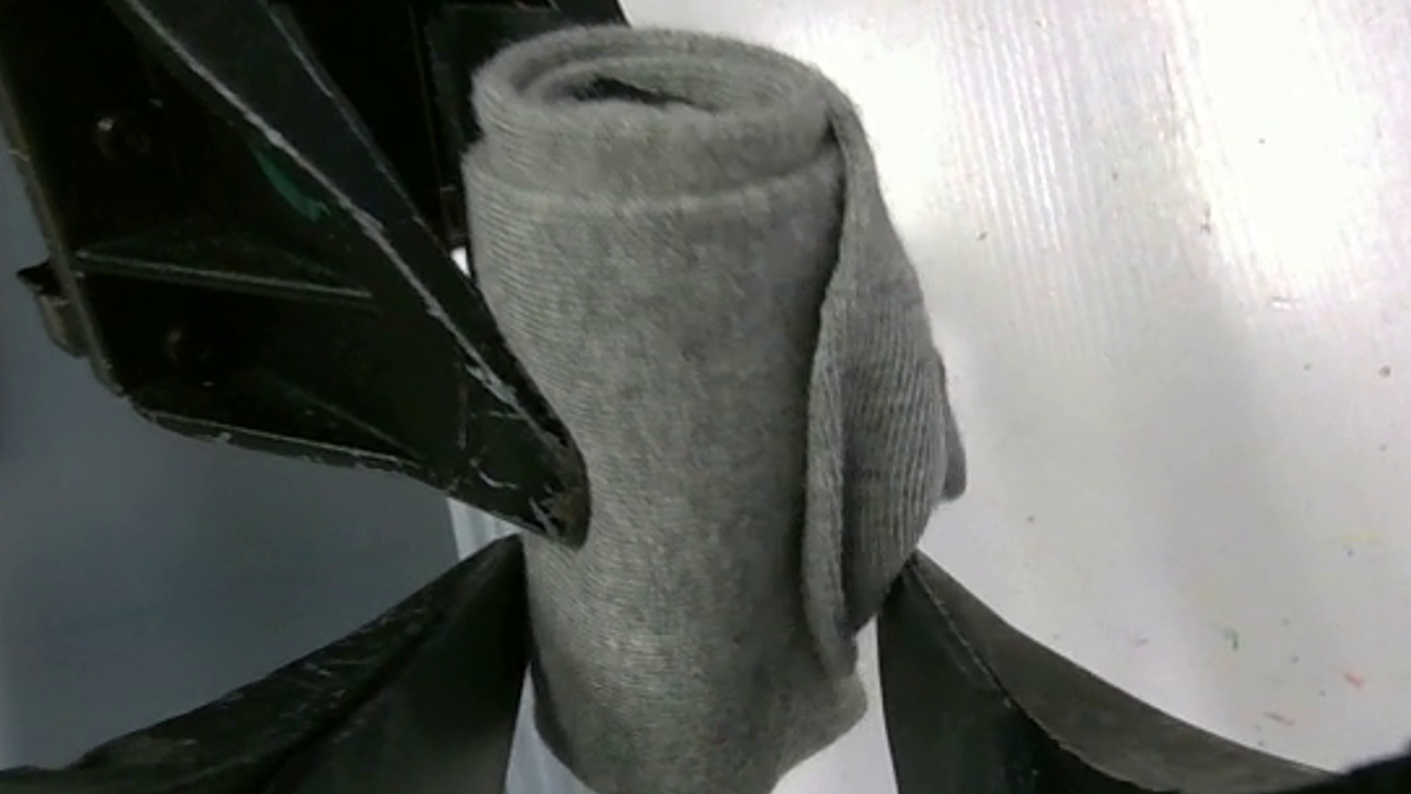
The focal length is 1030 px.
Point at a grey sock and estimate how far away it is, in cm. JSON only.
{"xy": [701, 282], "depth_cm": 10.0}
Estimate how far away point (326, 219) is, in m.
0.118
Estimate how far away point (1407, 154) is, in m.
0.334
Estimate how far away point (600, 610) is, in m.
0.119
